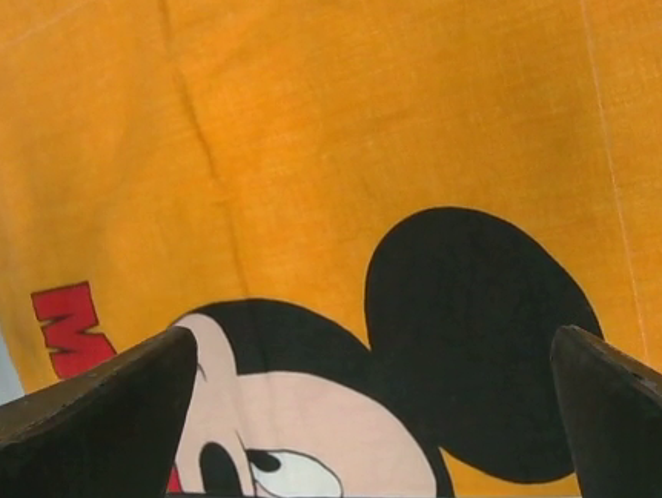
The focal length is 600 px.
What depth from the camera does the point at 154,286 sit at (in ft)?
1.476

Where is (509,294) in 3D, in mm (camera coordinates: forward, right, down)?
(318, 96, 24)

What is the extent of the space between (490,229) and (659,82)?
107 mm

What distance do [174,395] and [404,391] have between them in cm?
24.6

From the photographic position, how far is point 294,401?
40.9cm

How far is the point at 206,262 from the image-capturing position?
0.420 meters

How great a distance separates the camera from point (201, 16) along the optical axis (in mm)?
381

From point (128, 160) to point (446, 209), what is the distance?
0.237 m

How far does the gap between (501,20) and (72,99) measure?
0.315 meters

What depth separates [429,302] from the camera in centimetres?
34.2

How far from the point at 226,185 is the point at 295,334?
0.106 metres

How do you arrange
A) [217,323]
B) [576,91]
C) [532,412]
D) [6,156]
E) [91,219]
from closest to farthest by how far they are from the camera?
[576,91]
[532,412]
[217,323]
[91,219]
[6,156]

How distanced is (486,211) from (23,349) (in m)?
0.433

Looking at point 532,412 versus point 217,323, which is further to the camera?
point 217,323

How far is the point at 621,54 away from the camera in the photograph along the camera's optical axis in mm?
268

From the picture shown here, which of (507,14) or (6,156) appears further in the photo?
(6,156)

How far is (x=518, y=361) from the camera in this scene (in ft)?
1.057

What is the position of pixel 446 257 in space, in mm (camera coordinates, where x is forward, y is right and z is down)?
(331, 64, 5)

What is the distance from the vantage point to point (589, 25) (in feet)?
0.893

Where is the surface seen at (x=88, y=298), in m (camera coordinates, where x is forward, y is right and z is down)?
(0.490, -0.189, 0.039)

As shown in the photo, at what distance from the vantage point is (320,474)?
1.350 ft

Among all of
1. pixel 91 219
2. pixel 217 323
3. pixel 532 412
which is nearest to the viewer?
pixel 532 412

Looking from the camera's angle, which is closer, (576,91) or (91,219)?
(576,91)
